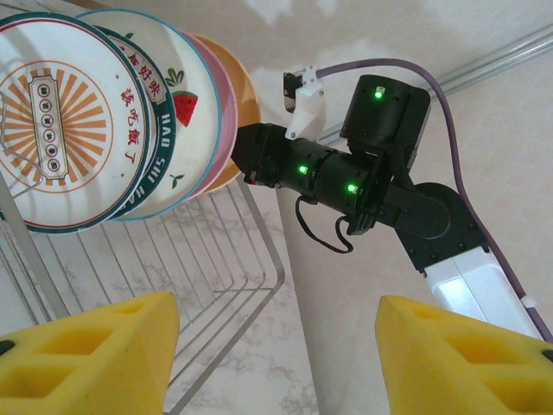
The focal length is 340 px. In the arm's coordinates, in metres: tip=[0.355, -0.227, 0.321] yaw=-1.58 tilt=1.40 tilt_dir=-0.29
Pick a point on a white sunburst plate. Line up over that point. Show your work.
White sunburst plate: pixel (78, 120)
Spot straight below the gripper: left of the picture
Offset right in the picture: about -0.031 m, ignoring height (the point only appears right of the landing spot because of the viewpoint)
Offset up in the picture: about 0.202 m
Picture right, in the arm's axes = (cos(yaw), sin(yaw)) = (cos(-1.58), sin(-1.58)) = (-0.009, -1.000)
Picture up, in the arm's axes = (-sin(yaw), cos(yaw)) = (1.000, -0.009)
Move = offset right * picture right + offset up * picture up = -0.031 * (-0.009, -1.000) + 0.202 * (1.000, -0.009) = (0.202, 0.029) m
Target = tip + move = (0.355, -0.227) + (0.202, 0.029) = (0.557, -0.198) m
Distance to move = sqrt(0.202^2 + 0.029^2) = 0.204 m
Lined up already (within 0.02 m)? 0.204 >= 0.02, so no
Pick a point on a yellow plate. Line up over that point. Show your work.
Yellow plate: pixel (243, 84)
Spot straight below the gripper: left of the picture
Offset right in the picture: about 0.068 m
Offset up in the picture: about 0.327 m
Picture right, in the arm's axes = (cos(yaw), sin(yaw)) = (cos(-1.58), sin(-1.58)) = (-0.009, -1.000)
Picture up, in the arm's axes = (-sin(yaw), cos(yaw)) = (1.000, -0.009)
Move = offset right * picture right + offset up * picture up = 0.068 * (-0.009, -1.000) + 0.327 * (1.000, -0.009) = (0.326, -0.071) m
Target = tip + move = (0.355, -0.227) + (0.326, -0.071) = (0.681, -0.298) m
Distance to move = sqrt(0.326^2 + (-0.071)^2) = 0.334 m
Lined up already (within 0.02 m)? 0.334 >= 0.02, so no
